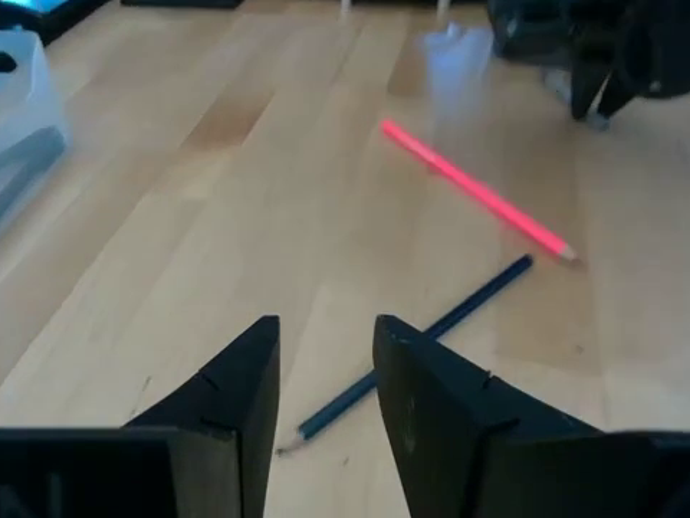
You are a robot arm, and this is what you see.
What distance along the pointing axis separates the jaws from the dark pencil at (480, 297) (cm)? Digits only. 12.9
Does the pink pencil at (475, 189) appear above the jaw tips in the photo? Yes
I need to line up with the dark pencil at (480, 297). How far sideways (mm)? right 93
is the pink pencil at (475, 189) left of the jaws No
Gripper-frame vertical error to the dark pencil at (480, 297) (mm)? down 45
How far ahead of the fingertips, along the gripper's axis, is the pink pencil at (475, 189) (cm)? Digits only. 20.6
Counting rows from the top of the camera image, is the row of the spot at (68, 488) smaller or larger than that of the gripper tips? Larger
